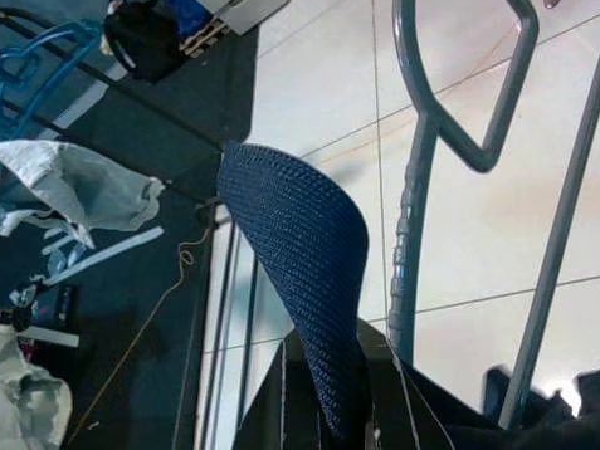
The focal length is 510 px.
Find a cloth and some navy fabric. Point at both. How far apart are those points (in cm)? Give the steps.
Cloth: at (54, 184), depth ≈ 80.5 cm
Navy fabric: at (303, 225), depth ≈ 6.9 cm
Gap in the image plane ≈ 40.1 cm
Depth gap = 80.5 - 6.9 = 73.6 cm
Total distance = sqrt(gap in the image plane^2 + depth gap^2) = sqrt(40.1^2 + 73.6^2) = 83.8 cm
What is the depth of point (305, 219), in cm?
6.9
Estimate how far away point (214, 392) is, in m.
1.29
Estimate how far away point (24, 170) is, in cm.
79.7
